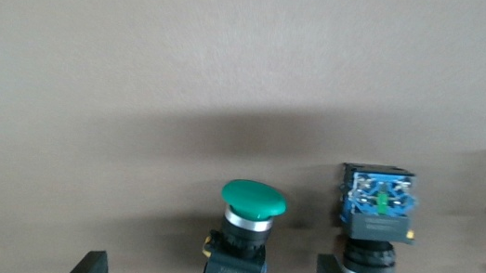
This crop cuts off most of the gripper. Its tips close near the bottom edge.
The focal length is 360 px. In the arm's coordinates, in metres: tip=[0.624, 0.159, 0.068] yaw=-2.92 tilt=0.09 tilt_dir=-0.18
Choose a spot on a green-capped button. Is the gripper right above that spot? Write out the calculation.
Green-capped button: at (254, 201)
Spot straight below the gripper: (225, 230)
Gap right in the image ≈ 0.016 m
Gap up in the image ≈ 0.018 m
Image right, in the arm's axes = (cos(yaw), sin(yaw)) = (cos(-2.92), sin(-2.92)) = (-0.976, -0.220)
Image up, in the arm's axes = (-sin(yaw), cos(yaw)) = (0.220, -0.976)
Move = gap right * image right + gap up * image up = 0.016 * (-0.976, -0.220) + 0.018 * (0.220, -0.976) = (-0.012, -0.021) m
New position = tip + move = (0.624, 0.159) + (-0.012, -0.021) = (0.612, 0.138) m
Distance to move = sqrt((-0.012)^2 + (-0.021)^2) = 0.024 m
Lined up (within 0.02 m)? 0.024 >= 0.02, so no
